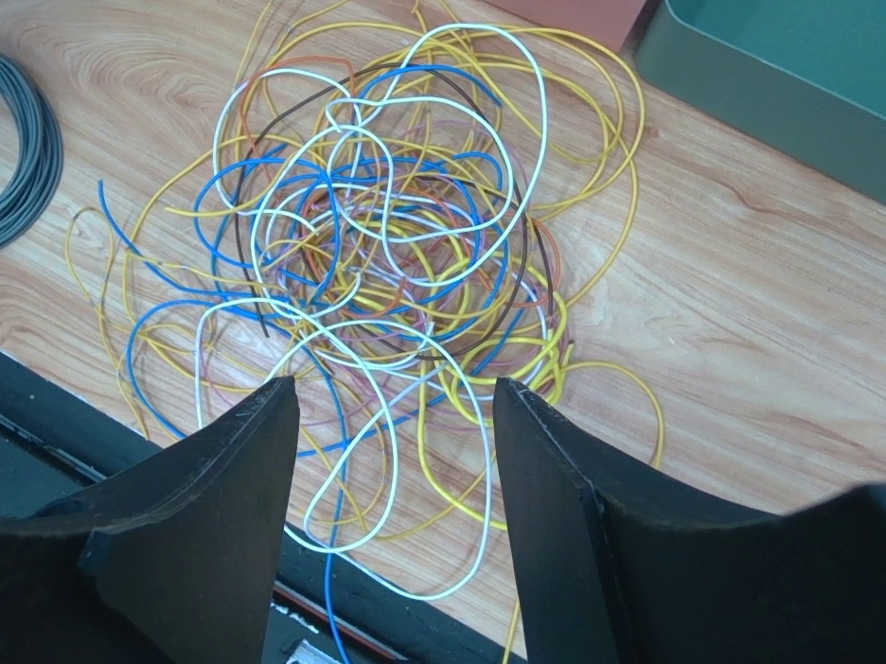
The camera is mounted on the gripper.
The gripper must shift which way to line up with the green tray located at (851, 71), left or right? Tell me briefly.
Right, no doubt.

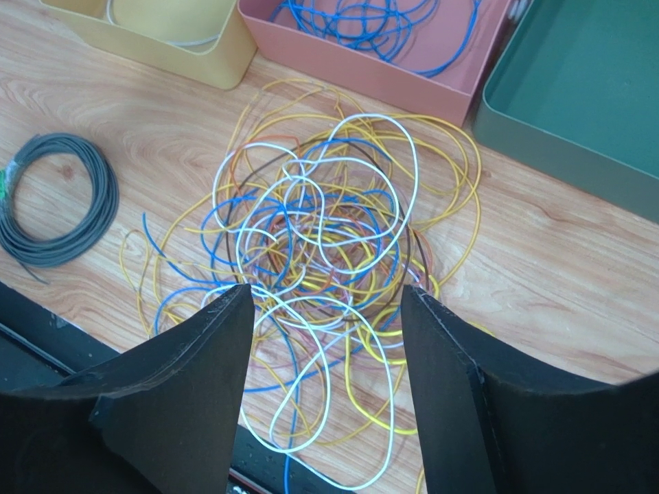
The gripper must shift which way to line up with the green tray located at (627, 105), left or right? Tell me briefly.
Right, no doubt.

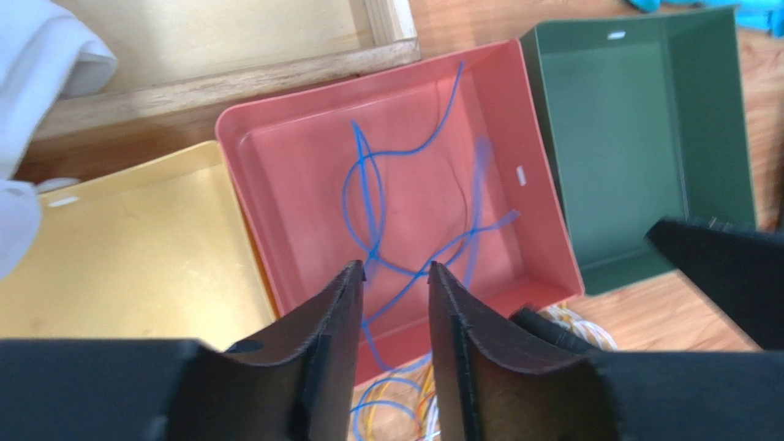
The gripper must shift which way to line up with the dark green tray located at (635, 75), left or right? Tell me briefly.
Right, no doubt.

